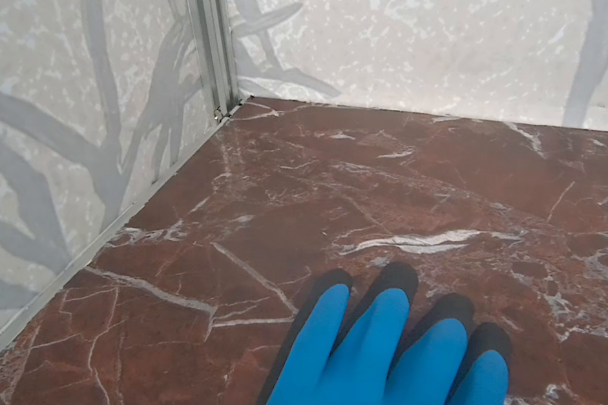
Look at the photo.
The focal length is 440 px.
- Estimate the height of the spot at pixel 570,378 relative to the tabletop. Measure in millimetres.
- Its height is 0 millimeters.
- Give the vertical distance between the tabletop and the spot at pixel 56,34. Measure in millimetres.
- Its height is 115 millimeters.
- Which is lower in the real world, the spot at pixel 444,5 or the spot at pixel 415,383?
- It's the spot at pixel 415,383.
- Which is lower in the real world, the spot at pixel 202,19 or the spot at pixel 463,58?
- The spot at pixel 463,58 is lower.
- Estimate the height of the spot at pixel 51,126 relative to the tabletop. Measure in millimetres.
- It's 57 millimeters up.
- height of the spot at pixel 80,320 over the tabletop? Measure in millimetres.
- Its height is 0 millimeters.
